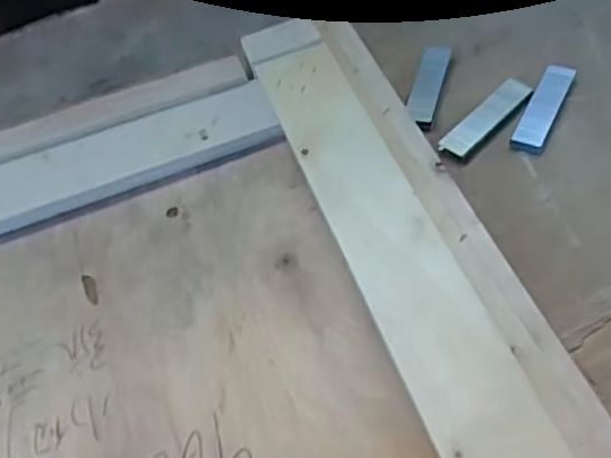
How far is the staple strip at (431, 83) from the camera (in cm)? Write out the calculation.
Endpoints: (443, 47), (420, 126)
Physical size ≈ 8.1 cm
Size in the image = sqrt((443 - 420)^2 + (126 - 47)^2) = 82 px
Focal length ≈ 660 px
Distance from the camera = focal length * physical size / size in the image = 660 * 8.1 / 82 = 65.2 cm
